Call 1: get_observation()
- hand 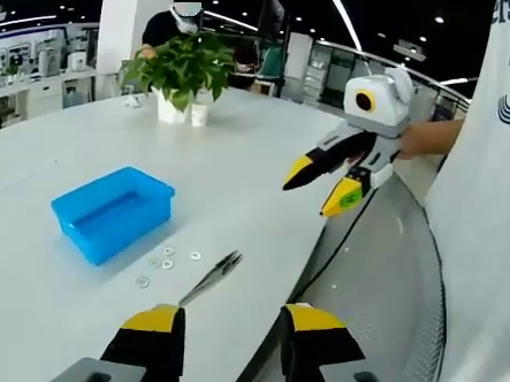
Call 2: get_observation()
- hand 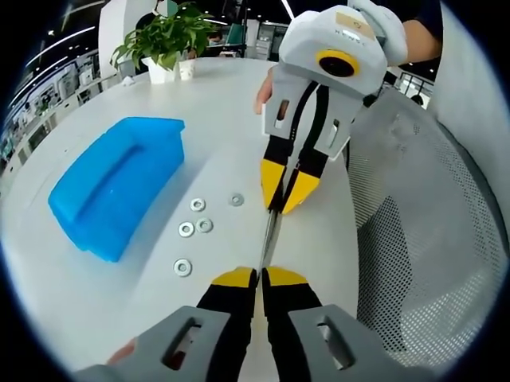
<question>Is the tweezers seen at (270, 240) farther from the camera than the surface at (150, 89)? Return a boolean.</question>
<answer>false</answer>
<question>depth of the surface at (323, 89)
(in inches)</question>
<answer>4.7</answer>
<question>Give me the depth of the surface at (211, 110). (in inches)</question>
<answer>11.9</answer>
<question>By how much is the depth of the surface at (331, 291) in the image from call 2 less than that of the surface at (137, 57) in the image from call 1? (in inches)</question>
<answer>22.3</answer>
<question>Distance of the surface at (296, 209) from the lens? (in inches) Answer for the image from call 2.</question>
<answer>6.7</answer>
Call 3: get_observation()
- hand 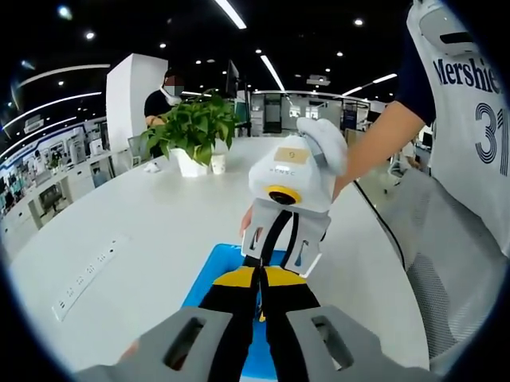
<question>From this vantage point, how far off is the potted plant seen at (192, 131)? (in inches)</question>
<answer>20.0</answer>
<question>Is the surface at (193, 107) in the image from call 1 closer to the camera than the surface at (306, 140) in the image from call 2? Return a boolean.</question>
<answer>false</answer>
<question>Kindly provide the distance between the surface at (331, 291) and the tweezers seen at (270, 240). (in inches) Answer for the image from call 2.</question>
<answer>2.9</answer>
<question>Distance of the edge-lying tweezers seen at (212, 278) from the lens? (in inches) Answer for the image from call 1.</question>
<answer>11.5</answer>
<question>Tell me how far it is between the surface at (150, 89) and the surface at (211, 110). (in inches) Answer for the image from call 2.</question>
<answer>15.2</answer>
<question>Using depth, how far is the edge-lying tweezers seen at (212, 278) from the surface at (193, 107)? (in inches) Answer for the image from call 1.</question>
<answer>25.6</answer>
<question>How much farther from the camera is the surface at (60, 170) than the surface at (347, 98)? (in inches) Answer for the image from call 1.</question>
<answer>5.8</answer>
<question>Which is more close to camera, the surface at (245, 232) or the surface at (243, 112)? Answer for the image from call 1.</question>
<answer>surface at (245, 232)</answer>
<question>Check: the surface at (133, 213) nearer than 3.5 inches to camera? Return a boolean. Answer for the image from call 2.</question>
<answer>false</answer>
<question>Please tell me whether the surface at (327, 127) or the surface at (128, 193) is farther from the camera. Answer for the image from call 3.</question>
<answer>surface at (128, 193)</answer>
